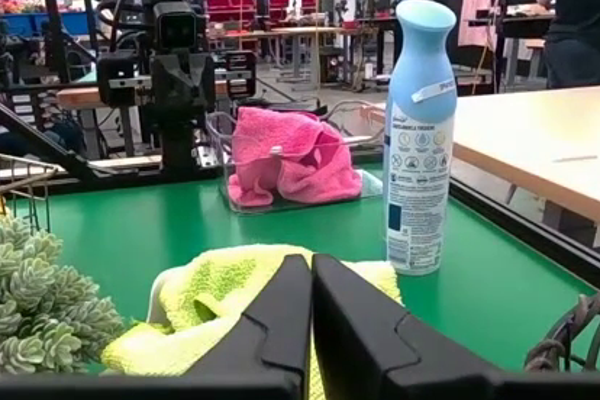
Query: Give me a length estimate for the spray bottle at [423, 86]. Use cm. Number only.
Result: 25.0
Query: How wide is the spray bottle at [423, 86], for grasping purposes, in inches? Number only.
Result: 2.2
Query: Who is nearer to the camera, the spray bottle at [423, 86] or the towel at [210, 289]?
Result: towel
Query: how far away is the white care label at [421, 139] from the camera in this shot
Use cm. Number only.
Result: 41.1
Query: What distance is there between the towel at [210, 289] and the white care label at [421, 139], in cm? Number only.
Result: 24.5
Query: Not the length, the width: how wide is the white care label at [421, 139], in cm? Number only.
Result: 5.5
